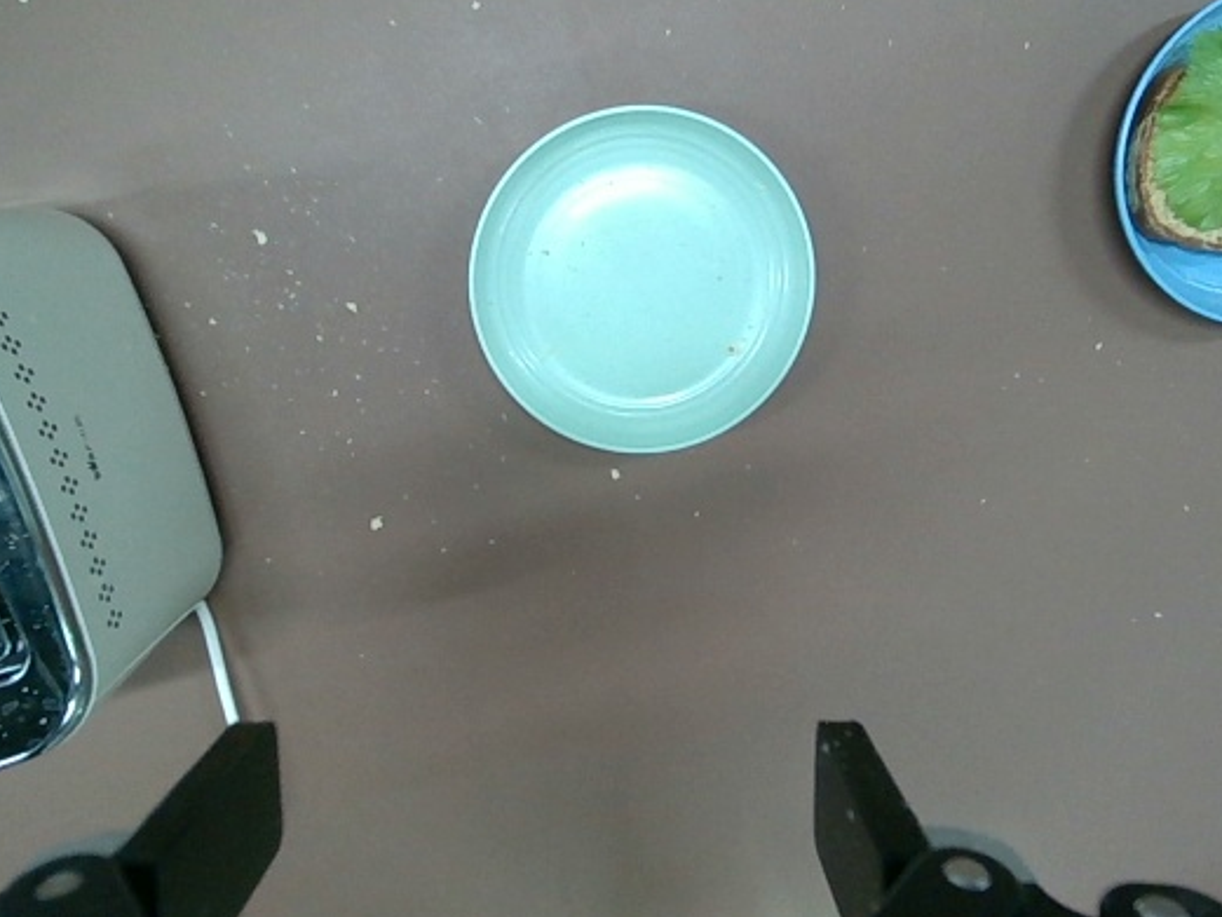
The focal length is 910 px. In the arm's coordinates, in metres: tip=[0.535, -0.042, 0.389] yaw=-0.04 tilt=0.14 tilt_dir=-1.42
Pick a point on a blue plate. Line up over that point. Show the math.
Blue plate: pixel (643, 252)
Going straight down, the gripper lands at: (572, 357)
Gap right in the picture ≈ 0.044 m
Gap up in the picture ≈ 0.062 m
Picture right, in the arm's axes = (cos(yaw), sin(yaw)) = (cos(-0.04), sin(-0.04)) = (0.999, -0.040)
Picture up, in the arm's axes = (-sin(yaw), cos(yaw)) = (0.040, 0.999)
Move = gap right × picture right + gap up × picture up = 0.044 × (0.999, -0.040) + 0.062 × (0.040, 0.999) = (0.046, 0.060) m
New position = tip + move = (0.535, -0.042) + (0.046, 0.060) = (0.581, 0.018) m
Length of the move = √(0.046² + 0.060²) = 0.076 m
Lined up before the move (within 0.02 m)? 0.076 ≥ 0.02, so no
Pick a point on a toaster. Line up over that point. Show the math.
Toaster: pixel (34, 533)
Going straight down, the gripper lands at: (572, 357)
Gap right in the picture ≈ -0.224 m
Gap up in the picture ≈ -0.036 m
Picture right, in the arm's axes = (cos(yaw), sin(yaw)) = (cos(-0.04), sin(-0.04)) = (0.999, -0.040)
Picture up, in the arm's axes = (-sin(yaw), cos(yaw)) = (0.040, 0.999)
Move = gap right × picture right + gap up × picture up = -0.224 × (0.999, -0.040) + (-0.036) × (0.040, 0.999) = (-0.225, -0.027) m
New position = tip + move = (0.535, -0.042) + (-0.225, -0.027) = (0.310, -0.069) m
Length of the move = √((-0.225)² + (-0.027)²) = 0.227 m
Lined up before the move (within 0.02 m)? 0.227 ≥ 0.02, so no
